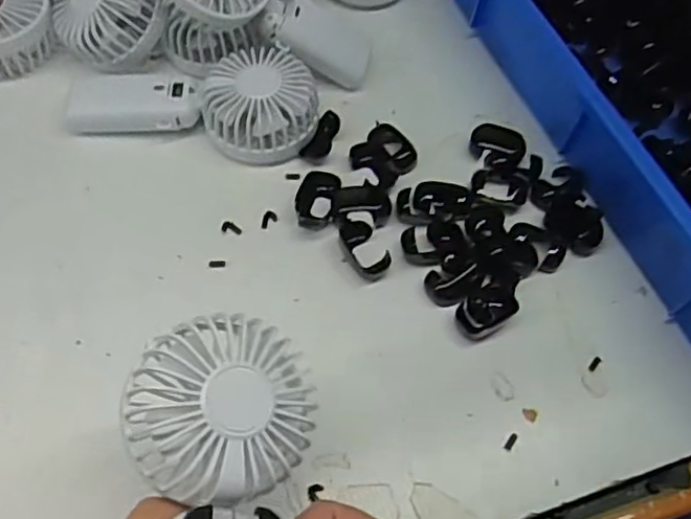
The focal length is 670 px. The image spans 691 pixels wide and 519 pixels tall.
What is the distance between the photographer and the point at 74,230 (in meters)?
0.471

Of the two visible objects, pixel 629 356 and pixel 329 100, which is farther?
pixel 329 100

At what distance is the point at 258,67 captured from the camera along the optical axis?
50.2 cm

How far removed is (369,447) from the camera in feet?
1.358

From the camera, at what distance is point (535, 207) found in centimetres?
51.1

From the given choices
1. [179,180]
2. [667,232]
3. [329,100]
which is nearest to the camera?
[667,232]

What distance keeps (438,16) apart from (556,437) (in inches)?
15.65

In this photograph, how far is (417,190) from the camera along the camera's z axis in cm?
50.1

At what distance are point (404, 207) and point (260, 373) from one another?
0.232 metres

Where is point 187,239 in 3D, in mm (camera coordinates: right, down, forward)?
(-111, -14, 474)

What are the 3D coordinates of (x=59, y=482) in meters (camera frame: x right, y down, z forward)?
(-0.164, 0.128, 0.386)

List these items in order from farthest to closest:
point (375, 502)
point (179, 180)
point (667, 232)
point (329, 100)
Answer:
point (329, 100)
point (179, 180)
point (667, 232)
point (375, 502)

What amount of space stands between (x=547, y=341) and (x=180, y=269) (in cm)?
25.5

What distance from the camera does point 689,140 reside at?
1.759 feet

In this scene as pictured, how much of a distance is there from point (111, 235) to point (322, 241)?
14.8 centimetres

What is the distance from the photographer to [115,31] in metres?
0.511

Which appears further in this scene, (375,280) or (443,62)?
(443,62)

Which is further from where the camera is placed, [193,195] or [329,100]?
[329,100]

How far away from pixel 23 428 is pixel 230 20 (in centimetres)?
30.6

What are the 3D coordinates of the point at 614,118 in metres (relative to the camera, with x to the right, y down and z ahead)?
(0.186, -0.098, 0.467)

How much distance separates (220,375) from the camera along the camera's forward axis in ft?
0.966

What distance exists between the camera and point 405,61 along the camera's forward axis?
599 mm

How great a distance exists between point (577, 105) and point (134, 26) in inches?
13.35
